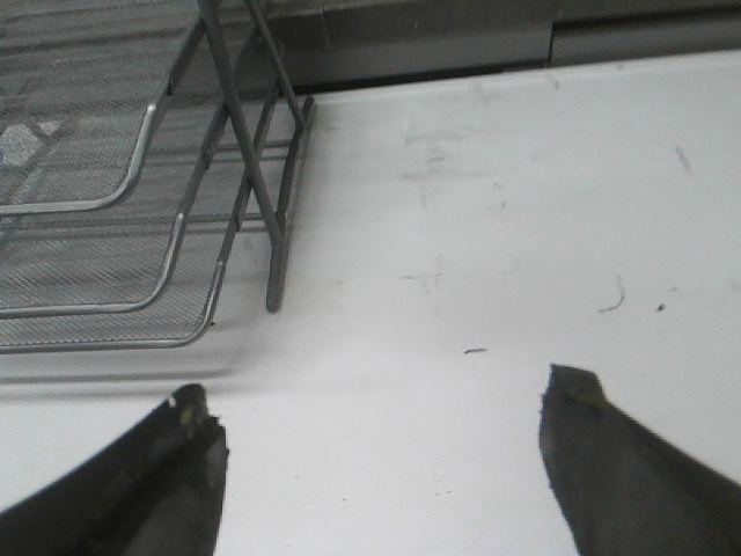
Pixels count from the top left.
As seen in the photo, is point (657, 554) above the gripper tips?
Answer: No.
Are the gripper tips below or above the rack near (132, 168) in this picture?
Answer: Below.
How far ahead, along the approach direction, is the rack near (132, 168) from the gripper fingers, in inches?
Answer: Approx. 7.9 inches.
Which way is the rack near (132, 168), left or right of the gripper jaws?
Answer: Left.
